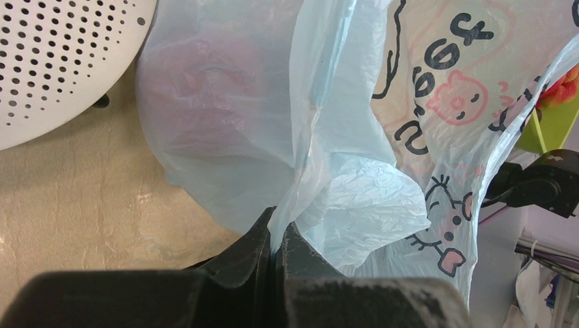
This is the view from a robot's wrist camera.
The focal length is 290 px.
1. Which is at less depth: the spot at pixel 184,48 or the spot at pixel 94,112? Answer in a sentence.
Depth-wise, of the spot at pixel 184,48 and the spot at pixel 94,112, the nearer is the spot at pixel 184,48.
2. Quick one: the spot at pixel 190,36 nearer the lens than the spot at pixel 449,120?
Yes
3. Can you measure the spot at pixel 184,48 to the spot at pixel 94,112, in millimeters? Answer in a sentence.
Going straight from the spot at pixel 184,48 to the spot at pixel 94,112 covers 83 mm.
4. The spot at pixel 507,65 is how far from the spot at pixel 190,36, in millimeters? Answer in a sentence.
The estimated distance from the spot at pixel 507,65 to the spot at pixel 190,36 is 189 mm.
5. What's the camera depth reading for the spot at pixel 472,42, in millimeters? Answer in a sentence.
Seen from the camera, the spot at pixel 472,42 lies at a depth of 193 mm.
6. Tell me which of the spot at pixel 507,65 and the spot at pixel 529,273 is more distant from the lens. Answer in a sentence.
When the spot at pixel 507,65 and the spot at pixel 529,273 are compared by camera distance, the farther is the spot at pixel 529,273.
